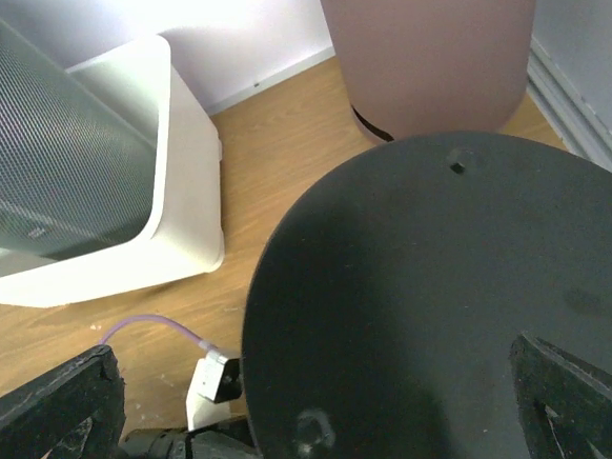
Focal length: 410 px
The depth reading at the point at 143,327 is 54.8 cm.
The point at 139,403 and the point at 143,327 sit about 9.3 cm from each other.
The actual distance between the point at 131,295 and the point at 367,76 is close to 42.2 cm.
